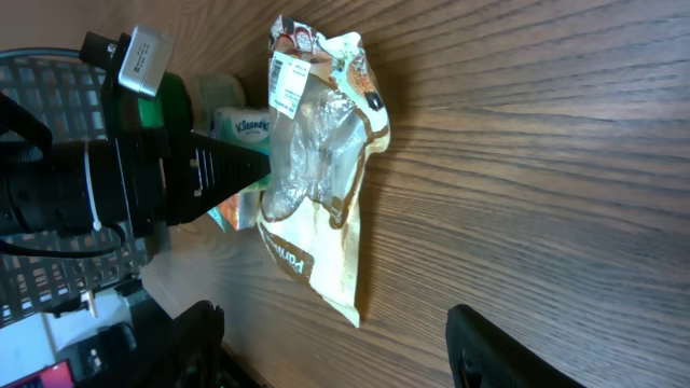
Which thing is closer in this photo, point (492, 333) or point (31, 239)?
point (492, 333)

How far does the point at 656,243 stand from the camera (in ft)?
0.475

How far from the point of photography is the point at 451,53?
191 mm

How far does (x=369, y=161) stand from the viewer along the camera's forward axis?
9.90 inches

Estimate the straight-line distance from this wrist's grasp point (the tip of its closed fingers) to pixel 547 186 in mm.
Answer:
132

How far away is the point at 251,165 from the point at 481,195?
0.169 metres

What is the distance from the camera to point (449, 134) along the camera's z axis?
202 mm

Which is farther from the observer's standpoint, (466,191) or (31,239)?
(31,239)

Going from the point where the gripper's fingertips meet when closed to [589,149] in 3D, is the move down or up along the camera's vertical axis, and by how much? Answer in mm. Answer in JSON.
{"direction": "up", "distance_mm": 54}

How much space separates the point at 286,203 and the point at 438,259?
0.402ft

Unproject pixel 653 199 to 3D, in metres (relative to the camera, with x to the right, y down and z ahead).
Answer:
(0.128, 0.003, 0.143)

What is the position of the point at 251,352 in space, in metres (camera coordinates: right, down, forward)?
(-0.125, 0.221, 0.481)

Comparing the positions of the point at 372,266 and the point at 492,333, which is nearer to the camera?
the point at 492,333

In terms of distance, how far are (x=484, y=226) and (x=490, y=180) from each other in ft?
0.089

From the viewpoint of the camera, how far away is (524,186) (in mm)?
178

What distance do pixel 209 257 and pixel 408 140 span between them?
1.309 ft

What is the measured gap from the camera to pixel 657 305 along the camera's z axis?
0.149 meters

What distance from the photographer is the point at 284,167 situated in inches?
10.63

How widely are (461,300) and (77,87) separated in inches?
23.38

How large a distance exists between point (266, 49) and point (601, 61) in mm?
253

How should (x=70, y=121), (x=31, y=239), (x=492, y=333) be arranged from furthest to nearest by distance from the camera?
(x=70, y=121)
(x=31, y=239)
(x=492, y=333)

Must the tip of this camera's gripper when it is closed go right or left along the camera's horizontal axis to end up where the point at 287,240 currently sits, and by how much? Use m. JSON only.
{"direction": "left", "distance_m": 0.045}

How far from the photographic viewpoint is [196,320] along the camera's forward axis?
3.21 inches

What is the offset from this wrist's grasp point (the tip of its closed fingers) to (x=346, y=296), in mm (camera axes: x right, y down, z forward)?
(4, 44, 169)

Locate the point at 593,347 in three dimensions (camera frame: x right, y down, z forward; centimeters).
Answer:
(12.4, 7.6, 17.1)

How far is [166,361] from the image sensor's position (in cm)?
6.7

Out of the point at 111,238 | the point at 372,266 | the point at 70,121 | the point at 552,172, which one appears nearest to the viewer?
the point at 552,172
